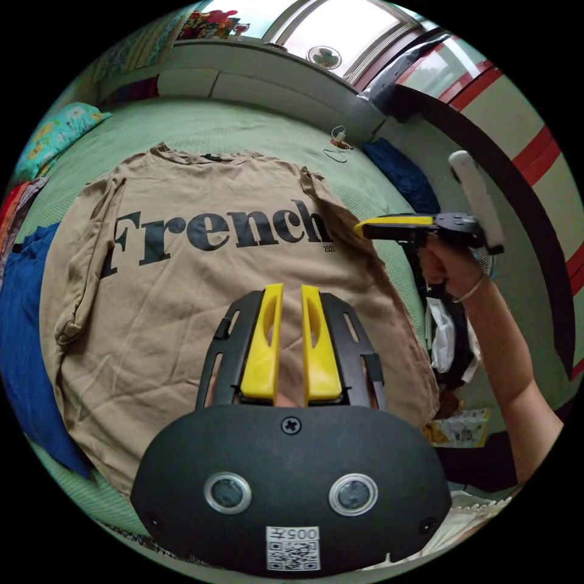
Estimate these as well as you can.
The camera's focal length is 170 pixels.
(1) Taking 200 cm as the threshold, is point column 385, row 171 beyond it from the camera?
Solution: no
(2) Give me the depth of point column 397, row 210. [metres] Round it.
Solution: 0.59 m
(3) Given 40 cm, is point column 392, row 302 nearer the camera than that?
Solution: yes
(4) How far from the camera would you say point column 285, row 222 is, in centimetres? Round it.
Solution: 24 cm
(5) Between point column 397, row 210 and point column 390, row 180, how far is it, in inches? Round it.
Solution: 20 in
